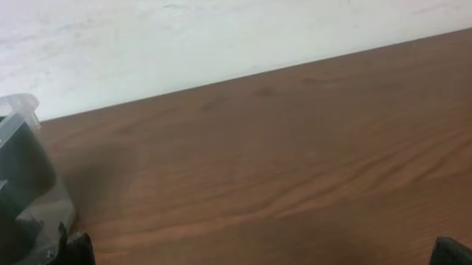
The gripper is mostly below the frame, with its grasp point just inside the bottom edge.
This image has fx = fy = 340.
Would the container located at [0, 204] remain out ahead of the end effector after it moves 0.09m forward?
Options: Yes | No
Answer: Yes
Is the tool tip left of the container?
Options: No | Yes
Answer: No
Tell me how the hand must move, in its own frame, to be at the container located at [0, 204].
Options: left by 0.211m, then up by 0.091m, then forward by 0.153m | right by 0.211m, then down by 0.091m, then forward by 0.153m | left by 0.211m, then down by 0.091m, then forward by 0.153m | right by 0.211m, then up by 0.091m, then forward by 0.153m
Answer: left by 0.211m, then down by 0.091m, then forward by 0.153m
